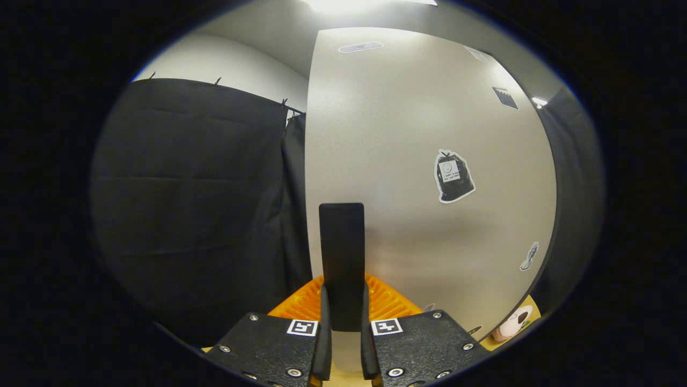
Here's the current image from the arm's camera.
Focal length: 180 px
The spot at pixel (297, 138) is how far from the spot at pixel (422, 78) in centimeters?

That's roughly 48.4 centimeters.

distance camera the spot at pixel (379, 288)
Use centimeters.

It's about 10.9 centimeters away.

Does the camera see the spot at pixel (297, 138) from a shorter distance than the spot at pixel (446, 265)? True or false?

False

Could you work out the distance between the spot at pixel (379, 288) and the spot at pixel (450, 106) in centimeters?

I get 20.4 centimeters.

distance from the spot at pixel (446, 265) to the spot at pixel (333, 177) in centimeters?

It comes to 15.2 centimeters.

